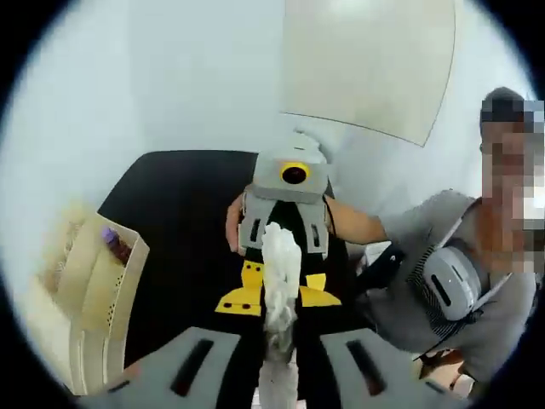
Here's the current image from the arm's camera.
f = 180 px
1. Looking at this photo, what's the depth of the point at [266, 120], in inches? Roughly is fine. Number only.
20
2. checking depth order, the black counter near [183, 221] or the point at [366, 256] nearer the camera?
black counter near [183, 221]
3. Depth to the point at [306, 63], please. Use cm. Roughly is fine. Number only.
38
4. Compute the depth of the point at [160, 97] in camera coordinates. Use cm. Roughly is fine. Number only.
42
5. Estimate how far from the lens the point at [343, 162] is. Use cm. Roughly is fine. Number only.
60
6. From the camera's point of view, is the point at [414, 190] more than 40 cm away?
Yes.
